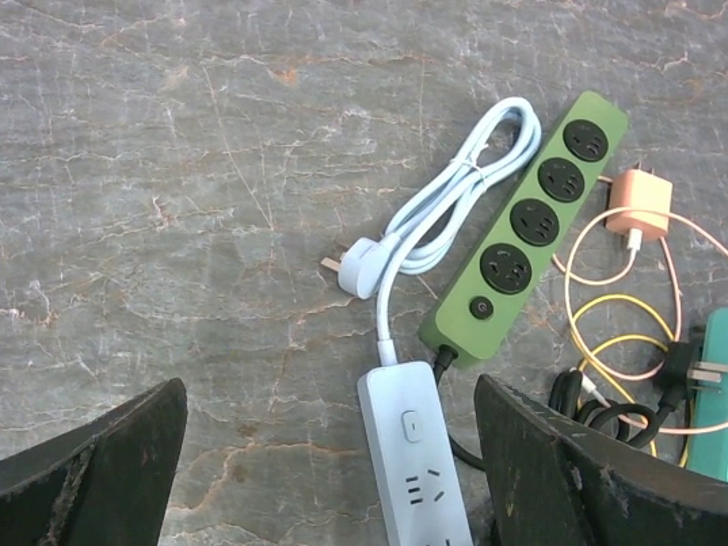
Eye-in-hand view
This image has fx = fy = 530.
(1) Turn this photo 90° to the right: does the blue power strip near (x=727, y=455) end up below or above the green power strip near (x=471, y=320)?
Solution: below
(2) Ranked by vertical place in the image, with rank 1 nearest the top edge, which of the blue power strip near (x=727, y=455) or the green power strip near (x=471, y=320) has the lower-numbered rank?
Solution: the green power strip
(3) Is the green power strip near (x=471, y=320)'s center x pixel coordinate greater than the blue power strip near (x=727, y=455)'s?
Solution: no
